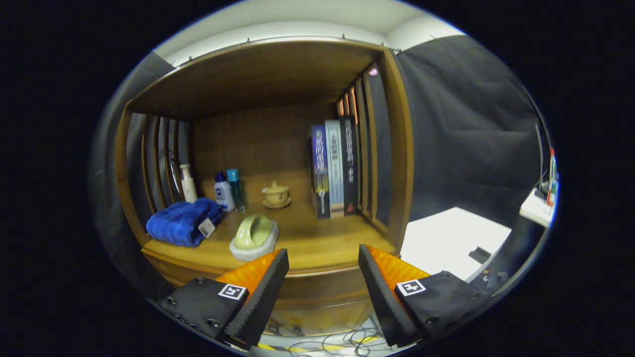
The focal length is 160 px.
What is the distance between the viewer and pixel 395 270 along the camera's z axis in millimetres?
88

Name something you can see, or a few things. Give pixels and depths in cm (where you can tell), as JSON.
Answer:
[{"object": "folded blue towel", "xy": [181, 222]}, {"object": "pale green scrubbing brush", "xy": [254, 237], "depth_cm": 24.6}, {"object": "saucer", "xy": [277, 206], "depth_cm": 47.6}, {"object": "countertop", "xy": [317, 243], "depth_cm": 28.4}, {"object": "white table", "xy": [446, 243], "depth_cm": 37.9}, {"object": "white pump bottle", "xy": [188, 183], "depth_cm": 39.4}]

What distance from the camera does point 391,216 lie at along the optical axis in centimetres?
24.9

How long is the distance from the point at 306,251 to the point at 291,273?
0.061m

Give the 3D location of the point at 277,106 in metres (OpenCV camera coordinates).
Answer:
(-0.155, -0.311, 0.487)

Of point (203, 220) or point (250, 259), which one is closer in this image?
point (250, 259)

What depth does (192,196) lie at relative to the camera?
1.331ft

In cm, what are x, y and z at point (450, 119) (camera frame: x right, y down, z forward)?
(89.6, -53.1, 77.4)

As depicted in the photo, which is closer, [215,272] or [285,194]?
[215,272]

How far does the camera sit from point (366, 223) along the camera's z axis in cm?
34.7

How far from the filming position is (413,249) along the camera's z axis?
399 mm

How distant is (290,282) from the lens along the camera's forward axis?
198 mm

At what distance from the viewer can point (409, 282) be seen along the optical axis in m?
0.064

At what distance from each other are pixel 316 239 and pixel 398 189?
0.185 meters

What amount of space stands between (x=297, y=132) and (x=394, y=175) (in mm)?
399

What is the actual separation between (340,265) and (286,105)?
55.2cm

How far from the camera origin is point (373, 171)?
310 mm
